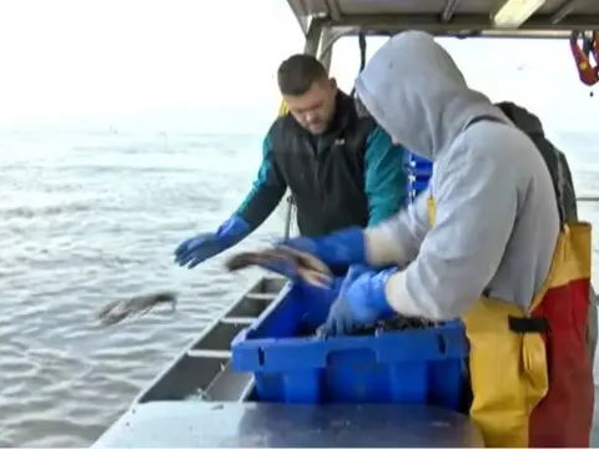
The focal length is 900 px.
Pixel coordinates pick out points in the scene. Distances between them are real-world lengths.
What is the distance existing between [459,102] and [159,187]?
17139 millimetres

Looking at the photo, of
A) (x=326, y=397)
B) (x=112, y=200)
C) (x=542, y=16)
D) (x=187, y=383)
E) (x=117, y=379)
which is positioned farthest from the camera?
(x=112, y=200)

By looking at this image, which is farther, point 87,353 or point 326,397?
point 87,353

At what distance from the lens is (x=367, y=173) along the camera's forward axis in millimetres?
2532

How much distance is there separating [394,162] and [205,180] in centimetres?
1726

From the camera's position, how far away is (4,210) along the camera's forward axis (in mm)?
14860

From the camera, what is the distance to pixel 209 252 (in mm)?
2535

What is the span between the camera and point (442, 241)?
1.50 meters

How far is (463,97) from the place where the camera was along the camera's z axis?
62.6 inches

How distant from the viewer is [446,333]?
5.84 feet

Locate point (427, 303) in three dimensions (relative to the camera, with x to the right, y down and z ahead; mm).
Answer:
(220, 136, 1541)

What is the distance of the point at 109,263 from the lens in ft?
38.2

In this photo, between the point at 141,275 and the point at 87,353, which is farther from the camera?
the point at 141,275

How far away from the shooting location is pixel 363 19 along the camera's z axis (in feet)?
13.2

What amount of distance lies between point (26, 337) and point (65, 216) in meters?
6.71

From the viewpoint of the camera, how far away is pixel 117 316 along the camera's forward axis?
2.62m

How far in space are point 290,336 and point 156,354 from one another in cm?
564

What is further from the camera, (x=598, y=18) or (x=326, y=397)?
(x=598, y=18)

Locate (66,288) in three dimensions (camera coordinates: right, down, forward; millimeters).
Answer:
(-2607, 720, 10051)

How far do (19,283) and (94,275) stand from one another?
3.06 ft

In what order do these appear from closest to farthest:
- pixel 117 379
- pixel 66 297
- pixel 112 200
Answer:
pixel 117 379 → pixel 66 297 → pixel 112 200

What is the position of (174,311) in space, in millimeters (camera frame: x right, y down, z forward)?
(-1274, 881, 9115)

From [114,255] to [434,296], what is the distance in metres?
11.0
